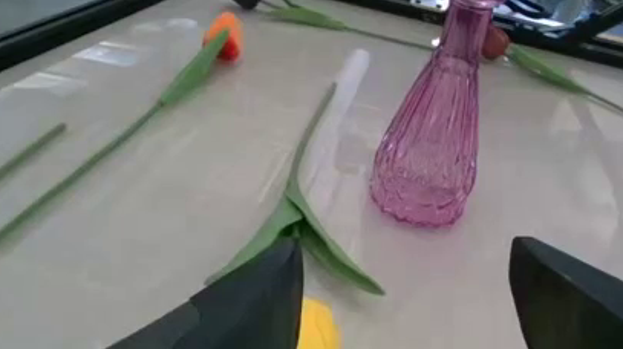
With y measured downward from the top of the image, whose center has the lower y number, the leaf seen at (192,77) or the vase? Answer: the leaf
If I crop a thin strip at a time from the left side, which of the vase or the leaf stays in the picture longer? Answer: the vase
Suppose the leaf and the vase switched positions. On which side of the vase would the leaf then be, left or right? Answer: right
